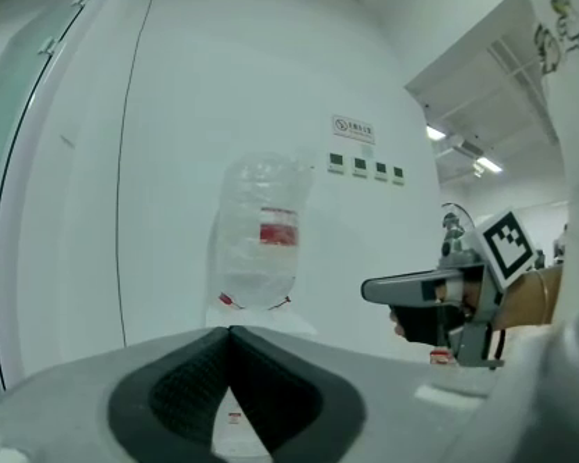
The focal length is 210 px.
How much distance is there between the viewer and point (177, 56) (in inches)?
28.81

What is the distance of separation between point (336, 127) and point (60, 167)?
1232 mm

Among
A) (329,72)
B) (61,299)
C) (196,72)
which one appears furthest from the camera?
(329,72)

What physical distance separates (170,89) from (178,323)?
3.259ft

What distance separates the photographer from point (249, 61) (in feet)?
2.846

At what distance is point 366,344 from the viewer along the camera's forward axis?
94.9cm

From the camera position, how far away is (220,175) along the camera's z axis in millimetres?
765

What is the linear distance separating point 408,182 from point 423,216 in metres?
0.205

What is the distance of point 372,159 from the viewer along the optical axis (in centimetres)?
105.5

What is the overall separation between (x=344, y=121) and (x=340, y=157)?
0.717ft

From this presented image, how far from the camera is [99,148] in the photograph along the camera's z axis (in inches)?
22.83

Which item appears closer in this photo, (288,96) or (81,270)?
(81,270)

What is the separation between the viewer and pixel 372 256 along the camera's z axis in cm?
99.4

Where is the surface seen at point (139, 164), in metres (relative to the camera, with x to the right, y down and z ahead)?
(-0.562, -0.264, 0.645)

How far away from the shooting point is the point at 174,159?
0.701 meters

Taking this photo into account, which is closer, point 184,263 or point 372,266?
point 184,263

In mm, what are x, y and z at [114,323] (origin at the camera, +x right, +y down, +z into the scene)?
(-620, 357, 562)

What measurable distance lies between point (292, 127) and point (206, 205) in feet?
1.740

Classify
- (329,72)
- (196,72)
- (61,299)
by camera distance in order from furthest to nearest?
1. (329,72)
2. (196,72)
3. (61,299)

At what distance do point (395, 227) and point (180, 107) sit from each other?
45.63 inches

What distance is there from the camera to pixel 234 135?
0.801 metres

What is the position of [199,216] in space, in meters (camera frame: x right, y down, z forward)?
(-0.328, -0.057, 0.722)

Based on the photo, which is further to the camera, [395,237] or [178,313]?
[395,237]
